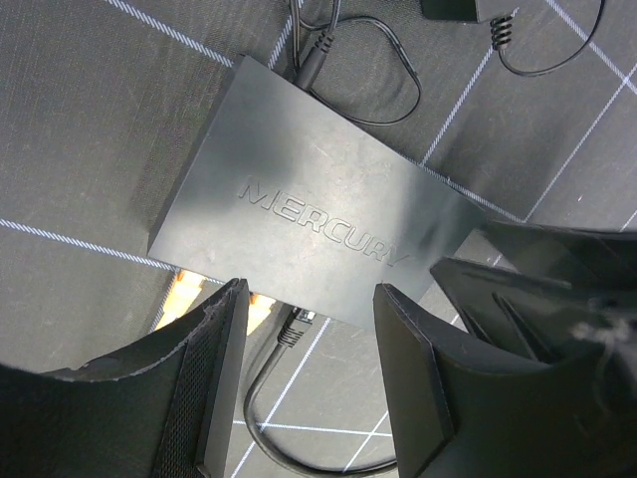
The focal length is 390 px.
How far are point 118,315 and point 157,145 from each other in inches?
3.85

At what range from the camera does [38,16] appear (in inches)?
5.81

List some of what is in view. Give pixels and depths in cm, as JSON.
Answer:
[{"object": "black plug", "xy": [296, 327], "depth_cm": 23.7}]

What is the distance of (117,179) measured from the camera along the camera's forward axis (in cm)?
18.3

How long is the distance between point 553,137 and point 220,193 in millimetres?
217

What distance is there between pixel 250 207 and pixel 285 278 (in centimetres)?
4.5

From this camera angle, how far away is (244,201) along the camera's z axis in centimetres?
18.0

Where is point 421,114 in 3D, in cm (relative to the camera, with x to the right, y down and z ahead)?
(5.6, -7.0, 21.5)

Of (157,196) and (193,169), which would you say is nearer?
(193,169)

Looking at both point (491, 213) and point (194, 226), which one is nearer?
point (194, 226)

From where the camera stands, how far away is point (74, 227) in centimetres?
18.6

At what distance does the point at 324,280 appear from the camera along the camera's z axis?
215 millimetres

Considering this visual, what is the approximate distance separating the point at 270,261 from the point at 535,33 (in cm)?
19.3

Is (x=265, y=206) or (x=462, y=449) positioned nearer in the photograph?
(x=462, y=449)

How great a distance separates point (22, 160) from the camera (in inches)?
6.58

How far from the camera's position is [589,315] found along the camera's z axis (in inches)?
6.19

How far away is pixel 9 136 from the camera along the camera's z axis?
162mm

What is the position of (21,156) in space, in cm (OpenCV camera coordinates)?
(-12.8, -3.6, 16.6)
